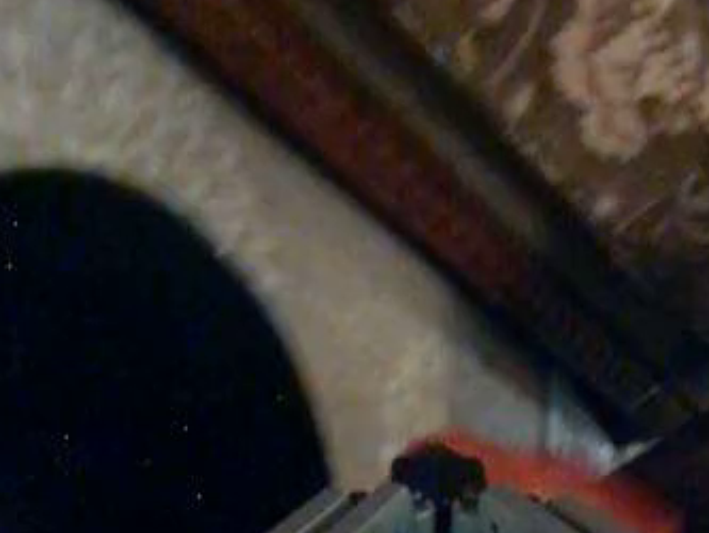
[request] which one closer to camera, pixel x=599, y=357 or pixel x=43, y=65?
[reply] Pixel x=43, y=65.
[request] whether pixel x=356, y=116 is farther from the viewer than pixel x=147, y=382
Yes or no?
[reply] Yes.
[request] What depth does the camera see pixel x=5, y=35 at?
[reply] Approx. 68.4 centimeters.
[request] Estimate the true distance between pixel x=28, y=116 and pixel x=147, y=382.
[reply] Approx. 34.6 centimeters.
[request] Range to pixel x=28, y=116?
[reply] Approx. 66.5 centimeters.
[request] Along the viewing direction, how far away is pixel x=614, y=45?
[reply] Approx. 72.5 centimeters.
